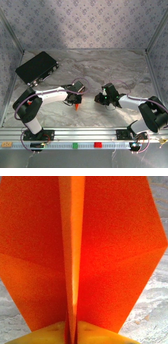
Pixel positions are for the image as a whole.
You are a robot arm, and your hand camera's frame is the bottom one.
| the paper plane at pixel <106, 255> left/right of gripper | right |
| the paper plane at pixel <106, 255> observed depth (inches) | 3 |
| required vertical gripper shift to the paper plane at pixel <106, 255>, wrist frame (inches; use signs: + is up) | +2 |
